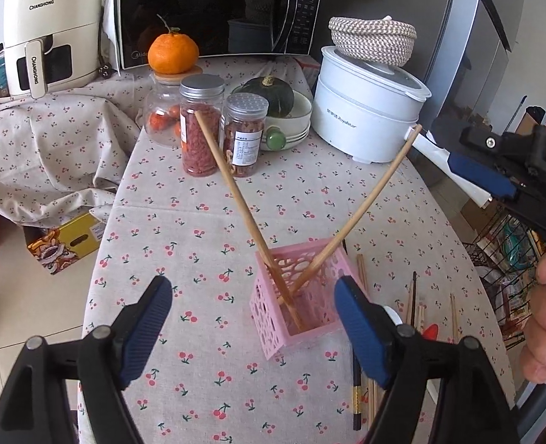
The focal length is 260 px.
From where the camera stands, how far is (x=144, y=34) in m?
0.325

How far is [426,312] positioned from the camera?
11.51 inches

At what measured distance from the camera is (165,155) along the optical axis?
15.47 inches

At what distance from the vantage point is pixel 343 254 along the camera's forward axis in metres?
0.209

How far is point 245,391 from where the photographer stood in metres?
0.207

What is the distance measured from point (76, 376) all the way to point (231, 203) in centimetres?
31.1

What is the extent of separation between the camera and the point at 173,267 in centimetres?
27.7

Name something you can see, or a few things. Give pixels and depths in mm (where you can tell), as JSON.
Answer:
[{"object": "square pink openwork plastic holder", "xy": [305, 291]}, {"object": "cream cherry-print cloth", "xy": [197, 218], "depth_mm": 327}]

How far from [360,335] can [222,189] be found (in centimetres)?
31.4

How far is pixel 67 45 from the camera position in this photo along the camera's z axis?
27.4 cm

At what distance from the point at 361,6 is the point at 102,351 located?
2.772ft

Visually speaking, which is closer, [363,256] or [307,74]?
[363,256]

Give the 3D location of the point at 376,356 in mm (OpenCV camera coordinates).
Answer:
(36, 46, 73)

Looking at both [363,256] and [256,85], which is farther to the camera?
[256,85]

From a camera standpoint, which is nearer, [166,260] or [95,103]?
[166,260]

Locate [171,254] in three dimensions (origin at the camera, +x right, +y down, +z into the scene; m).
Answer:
(-0.121, 0.040, 0.286)

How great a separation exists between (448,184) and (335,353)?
4.178ft

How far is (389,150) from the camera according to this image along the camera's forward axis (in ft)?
1.480
